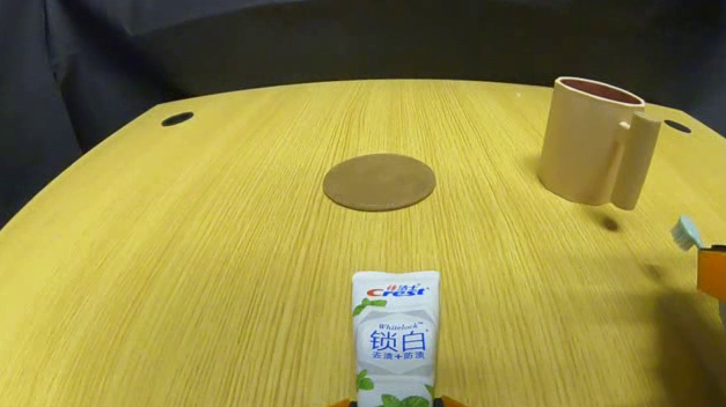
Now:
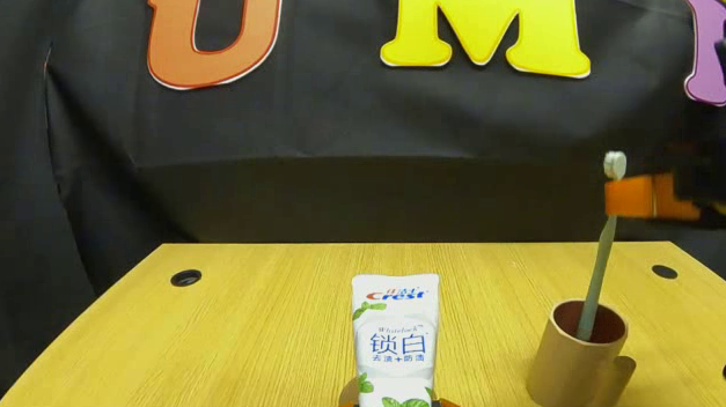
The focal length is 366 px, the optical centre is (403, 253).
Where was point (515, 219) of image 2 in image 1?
[517, 60]
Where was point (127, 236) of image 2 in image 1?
[121, 103]
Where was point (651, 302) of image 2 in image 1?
[662, 142]
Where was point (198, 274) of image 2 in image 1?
[190, 115]
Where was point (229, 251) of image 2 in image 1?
[221, 100]
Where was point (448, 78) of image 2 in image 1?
out of view
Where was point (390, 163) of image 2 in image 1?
[387, 3]
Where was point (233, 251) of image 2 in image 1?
[224, 99]
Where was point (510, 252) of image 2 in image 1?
[512, 89]
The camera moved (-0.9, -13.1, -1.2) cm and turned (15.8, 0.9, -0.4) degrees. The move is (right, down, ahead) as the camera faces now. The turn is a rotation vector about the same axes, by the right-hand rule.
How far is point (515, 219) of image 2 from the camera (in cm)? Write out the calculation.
Match in image 1: (517, 60)
Lens distortion: too large to triangulate
Depth ≈ 55.7 cm
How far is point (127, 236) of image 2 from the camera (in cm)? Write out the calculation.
Match in image 1: (121, 103)
Lens distortion: too large to triangulate
Depth ≈ 54.5 cm
